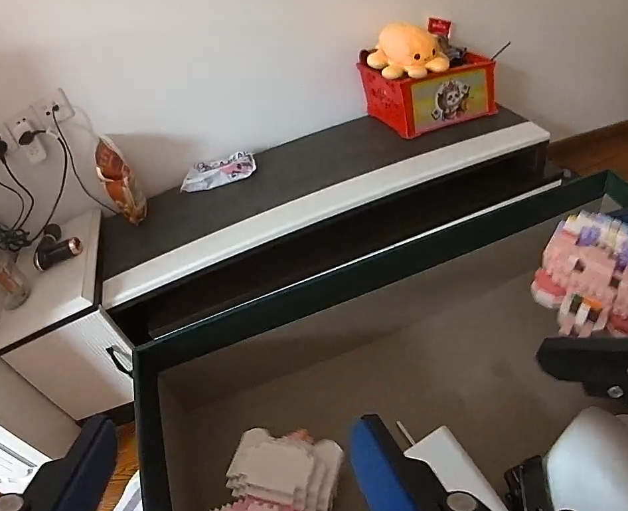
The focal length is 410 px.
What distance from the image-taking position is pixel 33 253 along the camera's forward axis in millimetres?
880

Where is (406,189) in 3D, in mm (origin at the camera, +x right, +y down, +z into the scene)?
(200, -142, 856)

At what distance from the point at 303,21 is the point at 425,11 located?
0.386 meters

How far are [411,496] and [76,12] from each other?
103.5cm

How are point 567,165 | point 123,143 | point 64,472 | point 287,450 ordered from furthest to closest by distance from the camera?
point 567,165
point 123,143
point 287,450
point 64,472

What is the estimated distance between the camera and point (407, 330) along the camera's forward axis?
20.2cm

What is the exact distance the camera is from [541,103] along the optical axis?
4.488ft

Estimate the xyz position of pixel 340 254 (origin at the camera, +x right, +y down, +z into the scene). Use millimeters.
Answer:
(58, -2, 883)

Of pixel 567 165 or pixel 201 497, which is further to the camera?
pixel 567 165

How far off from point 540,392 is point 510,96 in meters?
1.449

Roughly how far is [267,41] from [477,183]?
0.613 meters

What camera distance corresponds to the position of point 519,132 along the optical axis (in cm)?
95.0

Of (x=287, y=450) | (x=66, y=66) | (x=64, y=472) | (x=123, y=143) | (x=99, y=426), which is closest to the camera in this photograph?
(x=64, y=472)

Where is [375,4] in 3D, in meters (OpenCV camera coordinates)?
(0.200, -0.685, 0.965)

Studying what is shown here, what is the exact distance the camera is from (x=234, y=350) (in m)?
0.172

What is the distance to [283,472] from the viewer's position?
0.137m

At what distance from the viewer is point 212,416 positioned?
180 millimetres

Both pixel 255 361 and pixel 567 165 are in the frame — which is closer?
pixel 255 361

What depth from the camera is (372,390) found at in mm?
183

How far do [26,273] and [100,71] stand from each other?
53.6 centimetres

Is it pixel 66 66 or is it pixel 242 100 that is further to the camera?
pixel 242 100

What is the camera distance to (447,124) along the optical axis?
100.8 centimetres

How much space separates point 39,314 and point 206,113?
634 millimetres
